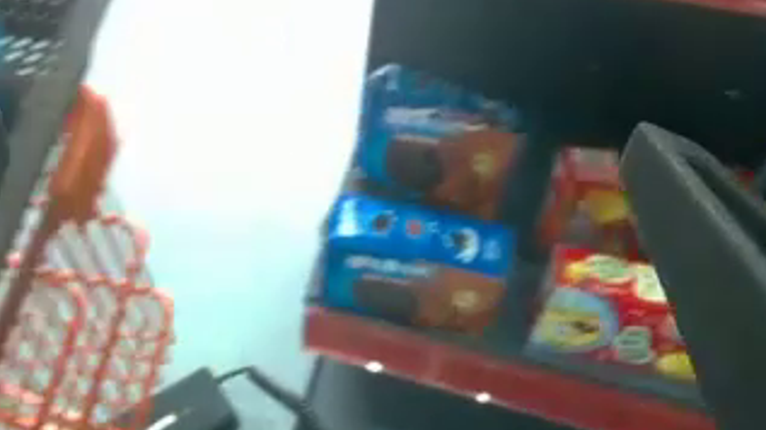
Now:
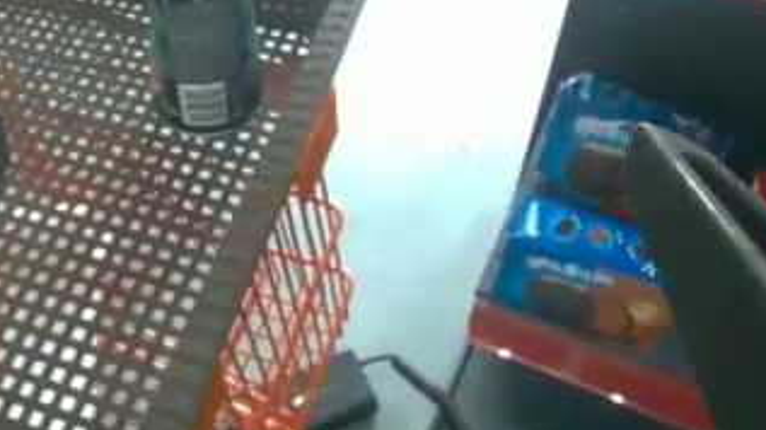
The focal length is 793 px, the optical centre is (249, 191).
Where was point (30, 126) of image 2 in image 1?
out of view
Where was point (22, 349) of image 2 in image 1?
out of view
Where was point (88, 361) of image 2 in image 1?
out of view
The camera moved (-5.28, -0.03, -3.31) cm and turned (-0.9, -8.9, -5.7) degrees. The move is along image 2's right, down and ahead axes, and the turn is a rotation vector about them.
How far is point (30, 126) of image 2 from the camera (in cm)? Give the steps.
Match in image 1: out of view, so can't triangulate
Estimated depth ~ 46.1 cm
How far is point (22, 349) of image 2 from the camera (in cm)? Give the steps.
Match in image 1: out of view, so can't triangulate
Estimated depth ~ 38.4 cm
